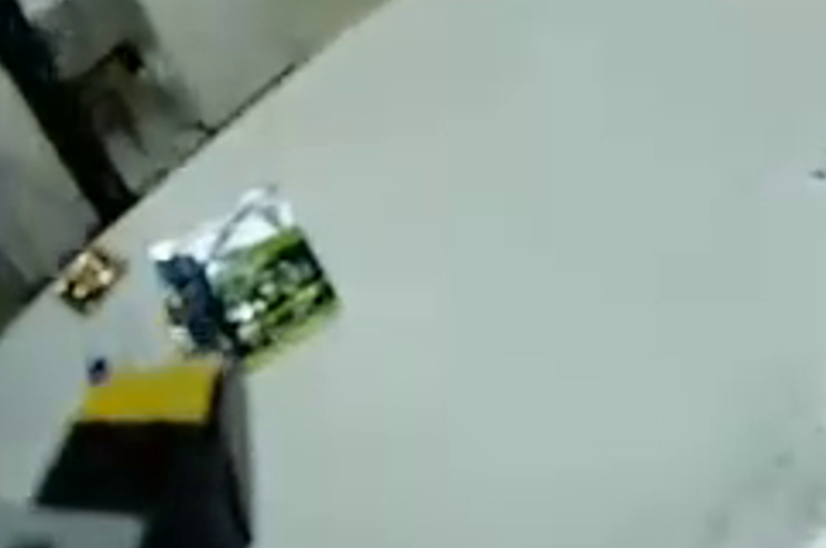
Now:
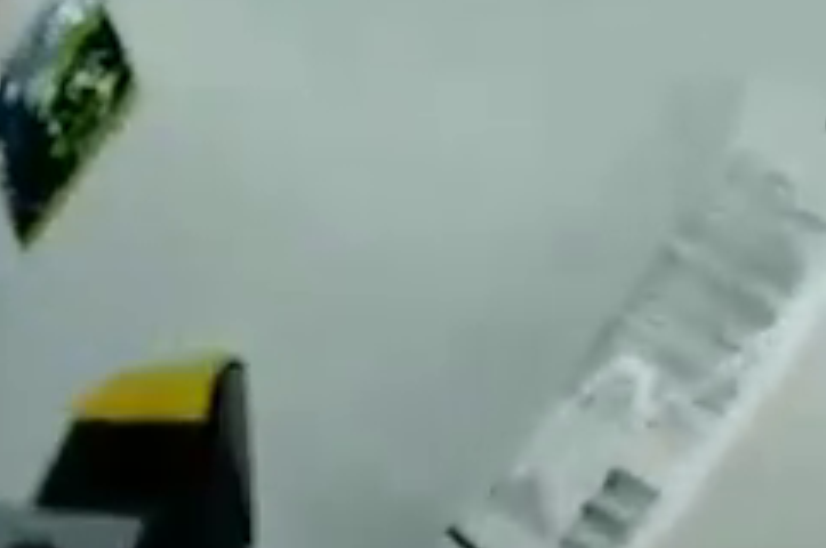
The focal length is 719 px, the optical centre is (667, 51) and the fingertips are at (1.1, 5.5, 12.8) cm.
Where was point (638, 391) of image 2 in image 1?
out of view
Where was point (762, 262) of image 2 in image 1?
[825, 489]
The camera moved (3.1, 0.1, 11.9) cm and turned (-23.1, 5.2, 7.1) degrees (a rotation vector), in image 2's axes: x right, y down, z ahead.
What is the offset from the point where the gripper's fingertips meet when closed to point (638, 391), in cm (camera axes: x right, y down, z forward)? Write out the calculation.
In image 1: out of view, so can't triangulate
Depth by eye ≈ 17.9 cm
Right of the camera ≈ -0.8 cm
Down from the camera ≈ 9.2 cm
From the fingertips = (right, down, depth) - fingertips = (-0.8, 9.2, 17.9) - (1.1, 5.5, 12.8) = (-1.9, 3.7, 5.1) cm
Between the fingers? no
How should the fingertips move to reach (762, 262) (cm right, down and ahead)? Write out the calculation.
In image 1: (825, 489)
Lens distortion: too large to triangulate
Depth by eye ≈ 19.4 cm
Right of the camera ≈ 2.7 cm
Down from the camera ≈ 5.9 cm
From the fingertips = (right, down, depth) - fingertips = (2.7, 5.9, 19.4) - (1.1, 5.5, 12.8) = (1.6, 0.4, 6.6) cm
Between the fingers? no
